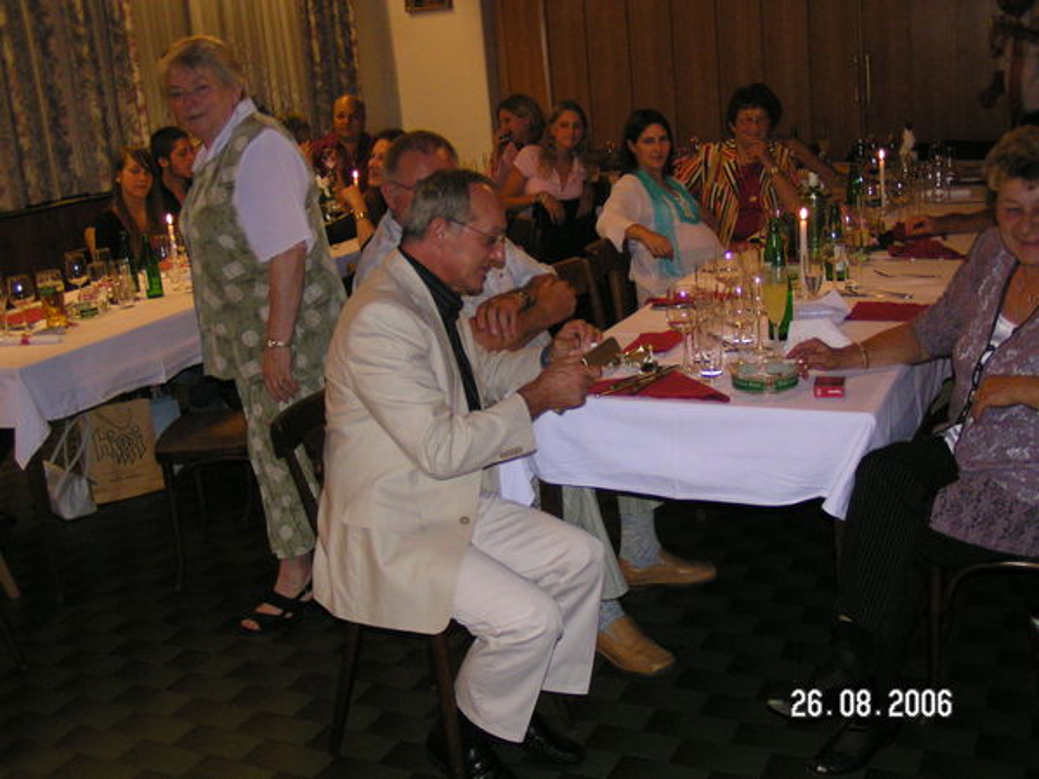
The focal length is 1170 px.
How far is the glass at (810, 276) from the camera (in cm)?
319.6
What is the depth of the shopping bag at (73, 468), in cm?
437.6
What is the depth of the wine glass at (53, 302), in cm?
416.0
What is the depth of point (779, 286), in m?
2.865
